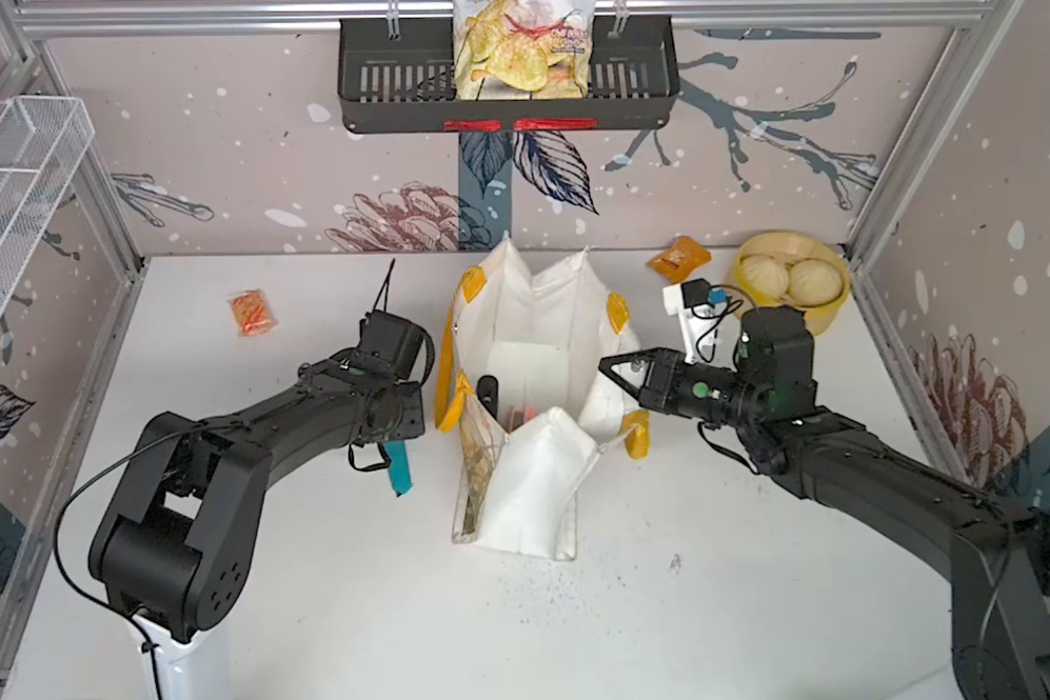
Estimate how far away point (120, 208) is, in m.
1.200
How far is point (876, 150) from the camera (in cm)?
116.1
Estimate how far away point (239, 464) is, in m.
0.519
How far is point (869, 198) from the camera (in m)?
1.194
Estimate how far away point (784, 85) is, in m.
1.087
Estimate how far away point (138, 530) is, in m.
0.516
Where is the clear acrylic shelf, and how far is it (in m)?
(13, 160), 0.910 m
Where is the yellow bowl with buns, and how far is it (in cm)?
(794, 272), 112.5 cm
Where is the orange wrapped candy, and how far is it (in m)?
(684, 256), 1.214 m
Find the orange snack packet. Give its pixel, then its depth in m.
(252, 314), 1.137 m
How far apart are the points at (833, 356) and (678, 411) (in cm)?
45.0
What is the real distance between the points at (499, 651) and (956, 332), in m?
0.756
